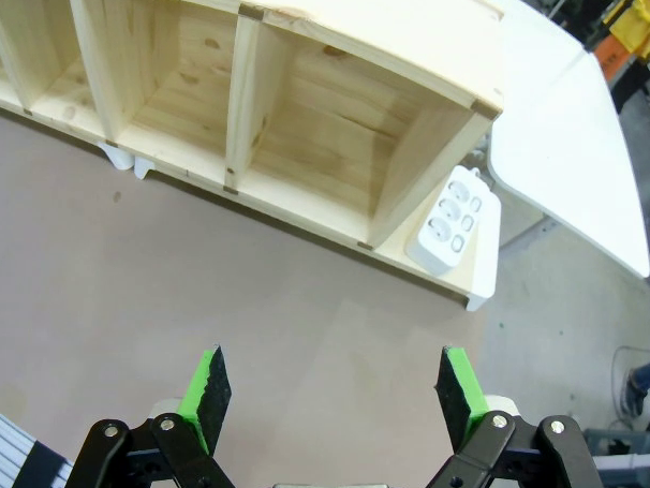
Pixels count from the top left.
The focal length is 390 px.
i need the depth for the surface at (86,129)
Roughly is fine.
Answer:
463 mm.
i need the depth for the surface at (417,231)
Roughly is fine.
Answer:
515 mm.
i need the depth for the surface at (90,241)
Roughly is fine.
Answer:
473 mm.
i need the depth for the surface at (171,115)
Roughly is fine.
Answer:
504 mm.
